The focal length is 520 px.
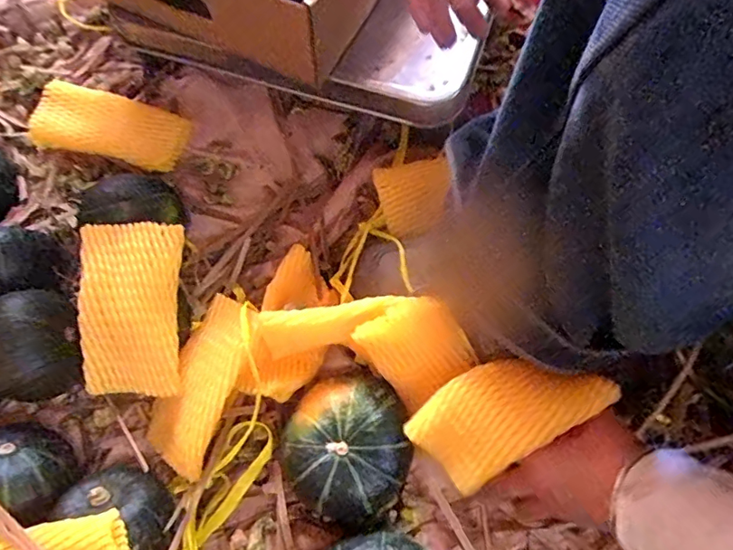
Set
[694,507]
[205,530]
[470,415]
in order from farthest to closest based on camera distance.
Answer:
1. [205,530]
2. [470,415]
3. [694,507]

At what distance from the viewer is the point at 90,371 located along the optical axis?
396 millimetres

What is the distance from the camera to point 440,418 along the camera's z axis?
378 millimetres

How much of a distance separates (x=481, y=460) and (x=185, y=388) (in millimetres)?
233

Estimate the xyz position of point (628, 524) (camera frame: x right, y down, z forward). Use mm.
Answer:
(155, 147, 307)

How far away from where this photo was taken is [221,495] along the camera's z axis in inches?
16.59

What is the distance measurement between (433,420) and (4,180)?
18.11 inches

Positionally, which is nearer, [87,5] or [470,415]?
[470,415]

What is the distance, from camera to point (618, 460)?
41.6 centimetres

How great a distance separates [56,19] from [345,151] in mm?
373

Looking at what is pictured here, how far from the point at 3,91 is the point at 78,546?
1.572 ft

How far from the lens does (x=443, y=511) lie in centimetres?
43.3

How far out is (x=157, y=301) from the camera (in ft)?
1.330

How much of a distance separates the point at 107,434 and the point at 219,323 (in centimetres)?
13.3

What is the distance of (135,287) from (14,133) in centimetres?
29.0

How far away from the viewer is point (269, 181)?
52.4 centimetres

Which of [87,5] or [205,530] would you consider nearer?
[205,530]

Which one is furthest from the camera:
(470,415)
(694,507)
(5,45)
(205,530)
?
(5,45)

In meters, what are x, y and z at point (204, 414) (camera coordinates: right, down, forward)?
(-0.125, 0.108, 0.403)

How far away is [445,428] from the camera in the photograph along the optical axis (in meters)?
0.376

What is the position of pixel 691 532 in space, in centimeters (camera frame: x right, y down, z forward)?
(17.5, 13.9, 28.1)

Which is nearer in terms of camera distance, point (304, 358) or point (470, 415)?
point (470, 415)

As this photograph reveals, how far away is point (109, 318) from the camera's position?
0.397 m
